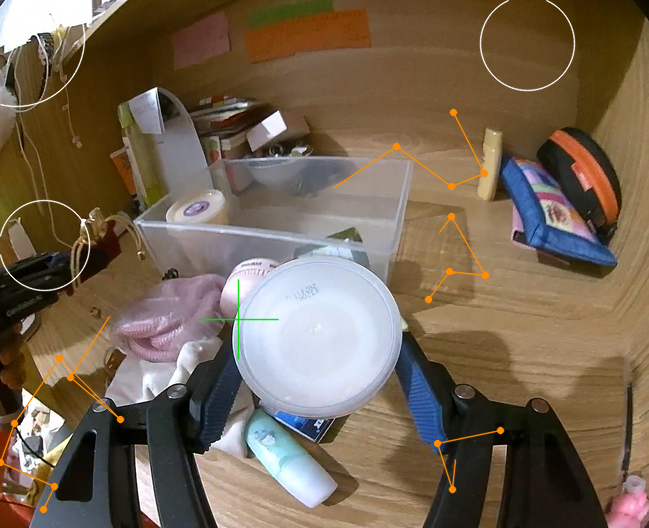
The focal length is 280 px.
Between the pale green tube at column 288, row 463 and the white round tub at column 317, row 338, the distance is 8.8 cm.
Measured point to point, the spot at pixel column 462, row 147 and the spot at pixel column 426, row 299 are 26.7 cm apart.
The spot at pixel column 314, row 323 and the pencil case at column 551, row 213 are 25.8 cm apart.
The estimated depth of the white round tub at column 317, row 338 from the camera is 9.5 cm.
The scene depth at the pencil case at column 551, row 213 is 19.9 cm.
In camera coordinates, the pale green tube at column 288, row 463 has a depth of 12.1 cm.
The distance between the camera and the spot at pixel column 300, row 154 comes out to 37.9 cm.
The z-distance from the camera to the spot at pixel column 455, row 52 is 26.0 cm.
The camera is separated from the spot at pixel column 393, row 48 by 28.9 cm.
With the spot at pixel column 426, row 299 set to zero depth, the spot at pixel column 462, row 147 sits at 12.6 cm.
